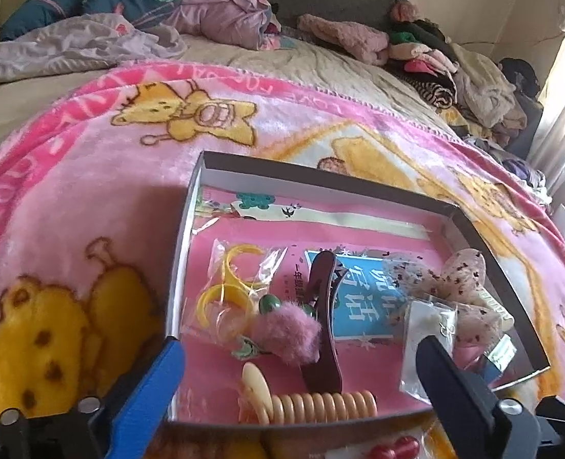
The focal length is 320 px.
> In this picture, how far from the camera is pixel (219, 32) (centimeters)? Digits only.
96.3
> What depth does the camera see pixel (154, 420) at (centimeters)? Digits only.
7.7
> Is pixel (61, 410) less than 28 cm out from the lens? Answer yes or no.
Yes
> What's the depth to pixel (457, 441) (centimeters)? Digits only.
6.4
